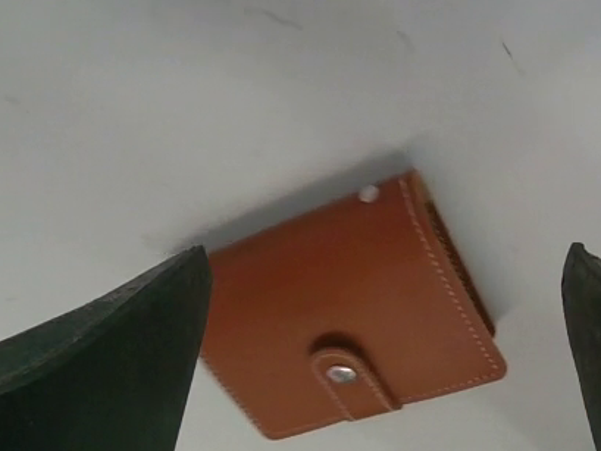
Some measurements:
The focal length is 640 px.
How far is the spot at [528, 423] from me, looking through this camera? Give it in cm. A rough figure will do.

24

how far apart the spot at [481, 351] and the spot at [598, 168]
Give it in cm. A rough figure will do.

7

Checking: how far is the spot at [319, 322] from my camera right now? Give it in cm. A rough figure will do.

22

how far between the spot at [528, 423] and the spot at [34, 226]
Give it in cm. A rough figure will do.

21

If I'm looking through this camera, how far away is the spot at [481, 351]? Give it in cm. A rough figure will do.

21

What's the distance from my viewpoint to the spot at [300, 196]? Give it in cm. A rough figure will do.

23

